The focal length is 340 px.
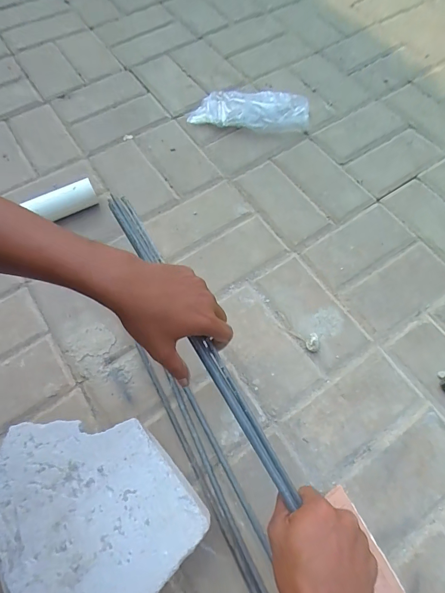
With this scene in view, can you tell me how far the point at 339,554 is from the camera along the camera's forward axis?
0.292 meters

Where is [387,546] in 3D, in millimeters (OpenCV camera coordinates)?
(215, 326, 440)

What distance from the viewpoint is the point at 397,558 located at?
436 millimetres

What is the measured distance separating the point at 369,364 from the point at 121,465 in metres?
0.394

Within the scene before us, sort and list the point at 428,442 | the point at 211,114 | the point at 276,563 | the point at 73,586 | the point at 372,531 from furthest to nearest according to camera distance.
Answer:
the point at 211,114, the point at 428,442, the point at 372,531, the point at 73,586, the point at 276,563

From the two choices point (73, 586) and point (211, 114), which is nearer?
point (73, 586)

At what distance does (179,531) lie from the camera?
38.1 centimetres

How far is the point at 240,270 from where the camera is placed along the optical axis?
0.605 m

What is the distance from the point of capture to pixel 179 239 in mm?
635

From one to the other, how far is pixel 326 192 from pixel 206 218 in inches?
10.26

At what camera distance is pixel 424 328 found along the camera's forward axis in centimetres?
57.3

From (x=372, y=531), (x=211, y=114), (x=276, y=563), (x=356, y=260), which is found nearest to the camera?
(x=276, y=563)

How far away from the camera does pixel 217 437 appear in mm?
495

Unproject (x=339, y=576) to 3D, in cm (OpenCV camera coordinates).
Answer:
(9.8, 23.4, 28.4)

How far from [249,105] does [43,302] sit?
591 mm

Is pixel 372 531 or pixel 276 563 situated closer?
pixel 276 563

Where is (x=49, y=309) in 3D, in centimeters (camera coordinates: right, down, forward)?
(-29.5, 2.2, 57.6)

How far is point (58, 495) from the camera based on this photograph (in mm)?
398

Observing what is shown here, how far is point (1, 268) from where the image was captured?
298mm

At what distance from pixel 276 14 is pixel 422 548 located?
1326mm

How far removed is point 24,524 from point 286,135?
2.660ft

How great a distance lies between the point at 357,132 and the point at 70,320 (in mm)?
733

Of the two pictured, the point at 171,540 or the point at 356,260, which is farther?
the point at 356,260
